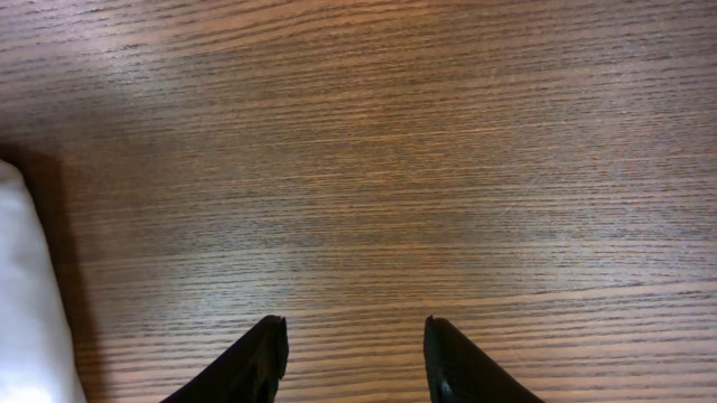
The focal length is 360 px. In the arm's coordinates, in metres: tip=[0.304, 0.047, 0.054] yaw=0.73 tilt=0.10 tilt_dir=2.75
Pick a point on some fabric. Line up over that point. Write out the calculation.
Fabric: at (38, 374)
Going straight down, the gripper lands at: (362, 231)
Offset right in the image: about -0.155 m
Offset up in the image: about -0.073 m
Image right, in the arm's axes = (cos(yaw), sin(yaw)) = (cos(0.73), sin(0.73)) = (0.745, 0.667)
Image up, in the arm's axes = (-sin(yaw), cos(yaw)) = (-0.667, 0.745)
Move = offset right * image right + offset up * image up = -0.155 * (0.745, 0.667) + (-0.073) * (-0.667, 0.745) = (-0.067, -0.158) m
Goal = tip + move = (0.304, 0.047) + (-0.067, -0.158) = (0.237, -0.111) m
Length of the move = sqrt((-0.067)^2 + (-0.158)^2) = 0.172 m
Lined up before moving (within 0.02 m)? 0.172 >= 0.02, so no
